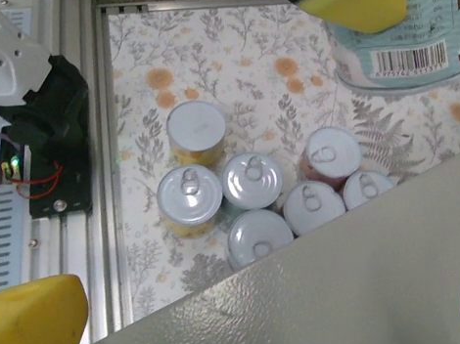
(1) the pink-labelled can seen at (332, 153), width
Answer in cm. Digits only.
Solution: 7.3
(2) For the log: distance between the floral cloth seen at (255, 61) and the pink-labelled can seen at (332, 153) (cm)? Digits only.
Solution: 22.5
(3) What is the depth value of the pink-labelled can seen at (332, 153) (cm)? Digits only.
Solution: 49.6
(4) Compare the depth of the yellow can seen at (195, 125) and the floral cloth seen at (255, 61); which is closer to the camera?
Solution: yellow can
